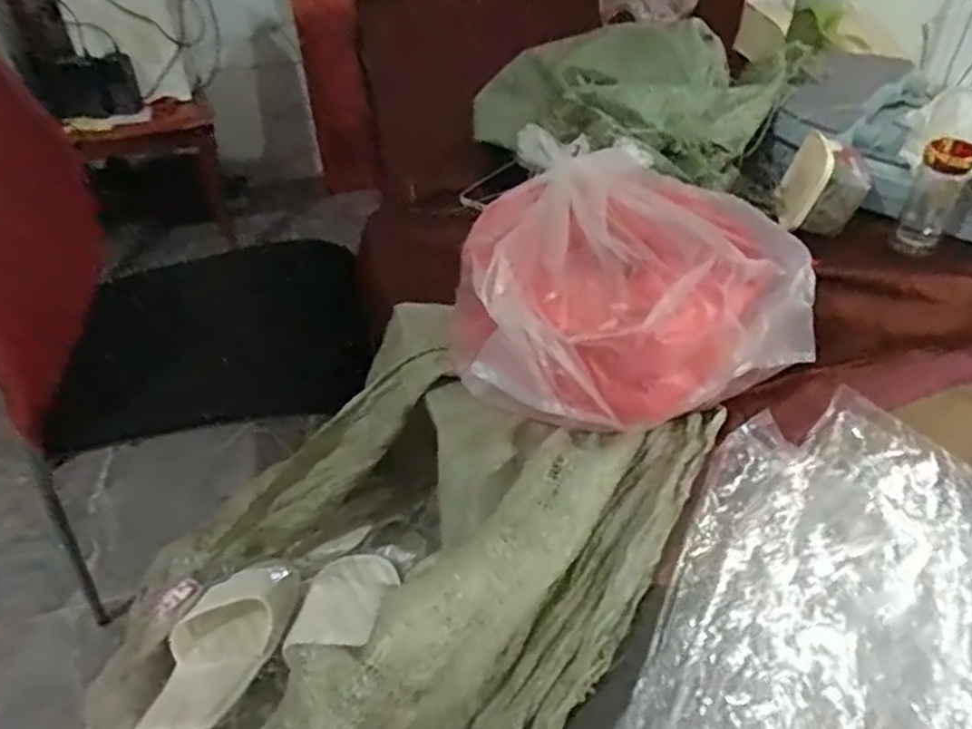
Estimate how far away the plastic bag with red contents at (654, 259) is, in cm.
71.5
